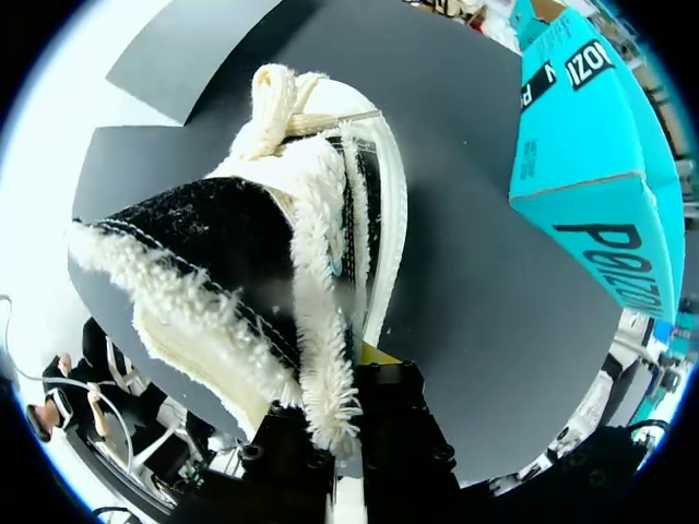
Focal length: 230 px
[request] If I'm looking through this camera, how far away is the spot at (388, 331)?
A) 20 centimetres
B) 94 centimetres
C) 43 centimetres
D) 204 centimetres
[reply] A
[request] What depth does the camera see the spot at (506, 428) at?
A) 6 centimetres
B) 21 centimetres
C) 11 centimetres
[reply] B
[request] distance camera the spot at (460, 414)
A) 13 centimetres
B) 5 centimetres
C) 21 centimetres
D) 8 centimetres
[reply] C
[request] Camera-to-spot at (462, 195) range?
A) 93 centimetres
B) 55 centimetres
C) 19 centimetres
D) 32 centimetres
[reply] C
